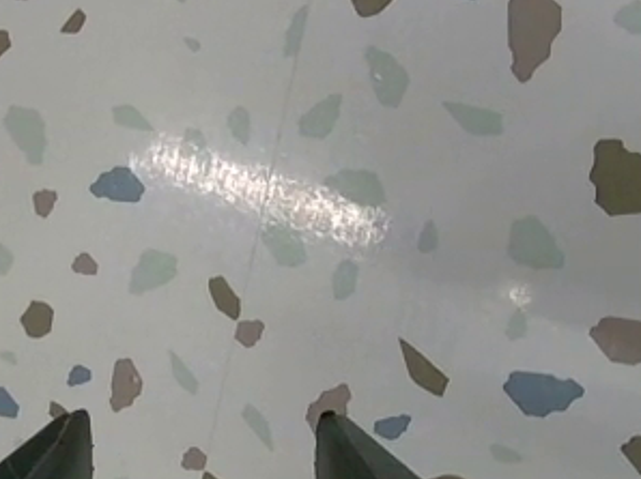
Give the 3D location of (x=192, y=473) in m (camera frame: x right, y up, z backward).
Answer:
(-0.042, -0.077, -0.270)

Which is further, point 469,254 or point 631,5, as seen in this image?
point 469,254

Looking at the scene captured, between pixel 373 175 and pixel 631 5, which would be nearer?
pixel 631 5

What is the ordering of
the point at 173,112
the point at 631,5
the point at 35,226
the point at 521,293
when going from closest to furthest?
1. the point at 631,5
2. the point at 521,293
3. the point at 173,112
4. the point at 35,226

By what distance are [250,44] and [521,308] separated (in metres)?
0.099

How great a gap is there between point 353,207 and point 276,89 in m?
0.038

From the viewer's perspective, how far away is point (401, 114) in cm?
22.1

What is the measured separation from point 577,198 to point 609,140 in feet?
0.048

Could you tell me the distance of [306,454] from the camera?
252 mm

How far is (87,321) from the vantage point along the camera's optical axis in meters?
0.273

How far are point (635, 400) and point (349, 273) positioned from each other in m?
0.078

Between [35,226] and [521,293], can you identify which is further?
[35,226]

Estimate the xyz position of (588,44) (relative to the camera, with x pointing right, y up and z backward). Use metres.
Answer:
(0.059, 0.043, -0.203)

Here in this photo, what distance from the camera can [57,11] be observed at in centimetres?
25.2

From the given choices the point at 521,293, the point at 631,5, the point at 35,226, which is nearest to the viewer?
the point at 631,5

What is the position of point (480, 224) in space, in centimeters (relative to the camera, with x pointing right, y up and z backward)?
(3.9, 0.3, -22.0)

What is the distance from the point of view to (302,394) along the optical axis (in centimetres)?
24.8

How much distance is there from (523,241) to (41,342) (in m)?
0.163

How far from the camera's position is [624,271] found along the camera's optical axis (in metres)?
0.209

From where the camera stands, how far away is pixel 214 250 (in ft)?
0.818

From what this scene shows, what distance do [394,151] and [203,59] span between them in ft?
0.196

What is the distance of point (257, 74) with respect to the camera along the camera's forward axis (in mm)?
233

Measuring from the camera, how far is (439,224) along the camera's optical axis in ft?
0.733
